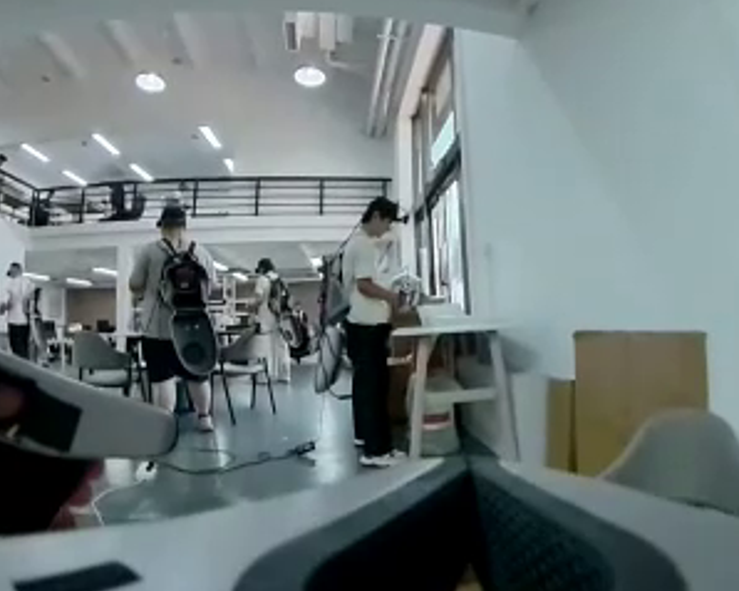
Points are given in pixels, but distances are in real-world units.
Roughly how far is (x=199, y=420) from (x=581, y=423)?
2.764m

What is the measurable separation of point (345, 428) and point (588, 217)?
7.188 feet

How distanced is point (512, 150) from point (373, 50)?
4.776m

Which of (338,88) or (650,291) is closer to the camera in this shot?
(650,291)

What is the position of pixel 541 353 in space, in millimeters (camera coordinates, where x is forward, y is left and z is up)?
(1717, -847, -302)

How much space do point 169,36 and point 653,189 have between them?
7.534 m

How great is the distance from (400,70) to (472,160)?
3.714m

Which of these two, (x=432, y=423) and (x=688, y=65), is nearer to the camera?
(x=688, y=65)

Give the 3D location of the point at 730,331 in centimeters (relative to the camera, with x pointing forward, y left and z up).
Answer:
(67.3, -90.8, -10.6)

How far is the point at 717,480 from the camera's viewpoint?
639mm

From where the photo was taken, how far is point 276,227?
274.62 inches

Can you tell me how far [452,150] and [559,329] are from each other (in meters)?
2.981

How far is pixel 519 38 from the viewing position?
1742mm

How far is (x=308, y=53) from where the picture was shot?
611.2 cm

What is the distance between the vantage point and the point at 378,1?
1587 millimetres

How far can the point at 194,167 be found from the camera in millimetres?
6828

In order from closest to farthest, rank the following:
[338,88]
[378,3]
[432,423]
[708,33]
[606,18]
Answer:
[708,33]
[606,18]
[378,3]
[432,423]
[338,88]

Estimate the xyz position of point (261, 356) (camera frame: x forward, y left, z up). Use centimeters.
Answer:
(325.8, 92.9, -51.5)

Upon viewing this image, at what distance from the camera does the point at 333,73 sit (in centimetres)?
667.1

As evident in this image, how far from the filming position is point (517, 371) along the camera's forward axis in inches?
79.18

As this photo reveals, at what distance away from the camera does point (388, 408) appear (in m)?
2.159

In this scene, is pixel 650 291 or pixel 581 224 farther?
pixel 581 224

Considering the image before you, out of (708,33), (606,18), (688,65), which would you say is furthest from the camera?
(606,18)
